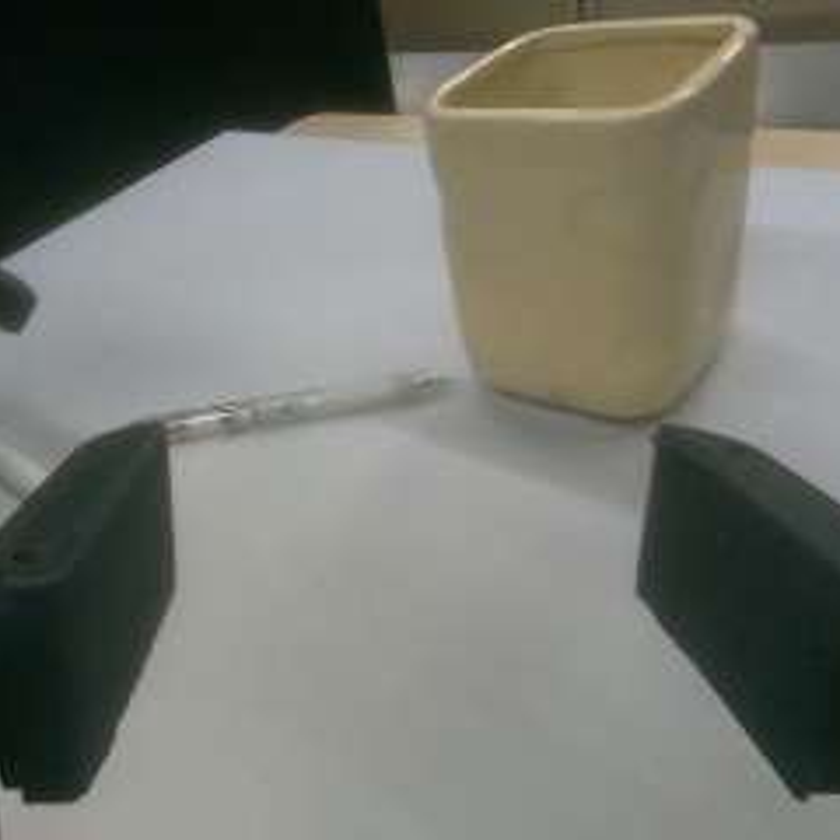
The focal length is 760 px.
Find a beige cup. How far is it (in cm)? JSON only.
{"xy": [589, 131], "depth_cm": 20.3}
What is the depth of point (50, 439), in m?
0.352
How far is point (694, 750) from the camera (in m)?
0.180
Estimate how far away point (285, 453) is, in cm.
30.4
